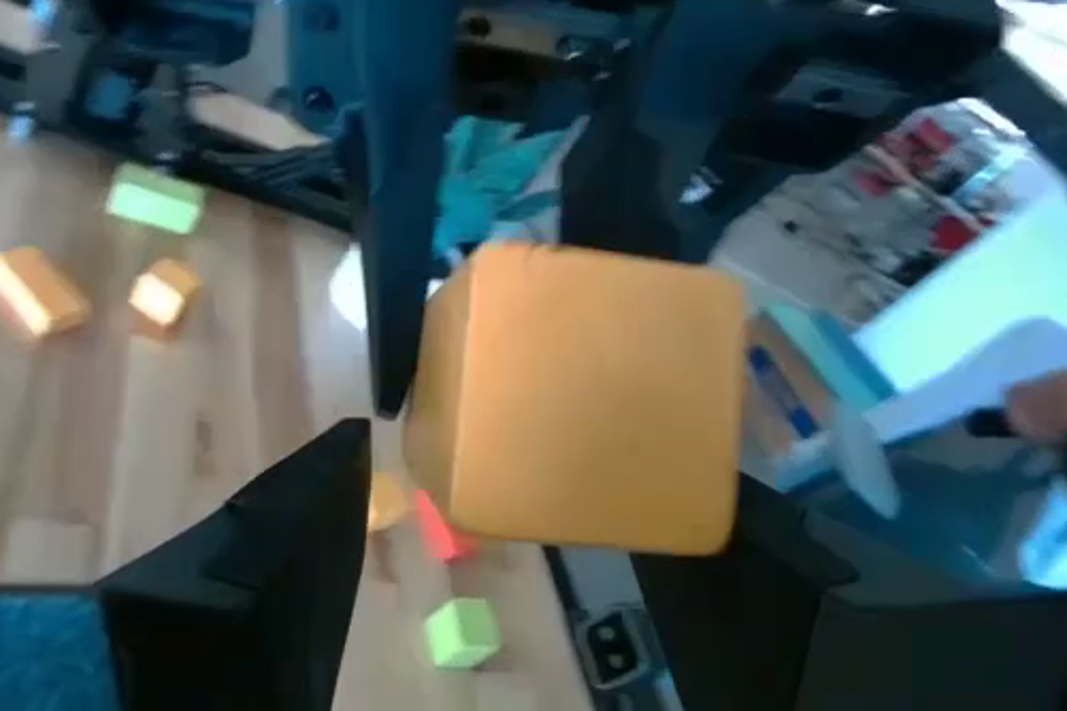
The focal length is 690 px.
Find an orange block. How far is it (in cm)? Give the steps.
Position in the image: (39, 292)
Endpoints: (3, 251), (69, 327)
Span in pixels = √((69 − 3)² + (327 − 251)²) = 101 px
True span ≈ 6.4 cm
Distance = focal length × true span ÷ span in pixels = 690 × 6.4 ÷ 101 = 43.7 cm
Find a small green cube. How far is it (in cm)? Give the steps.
Position in the image: (461, 626)
Endpoints: (427, 633), (499, 633)
Span in pixels = 499 − 427 = 72 px
True span ≈ 4.5 cm
Distance = focal length × true span ÷ span in pixels = 690 × 4.5 ÷ 72 = 43.1 cm
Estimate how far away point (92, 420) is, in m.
0.410
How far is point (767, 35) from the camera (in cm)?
13.0
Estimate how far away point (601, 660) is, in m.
0.472
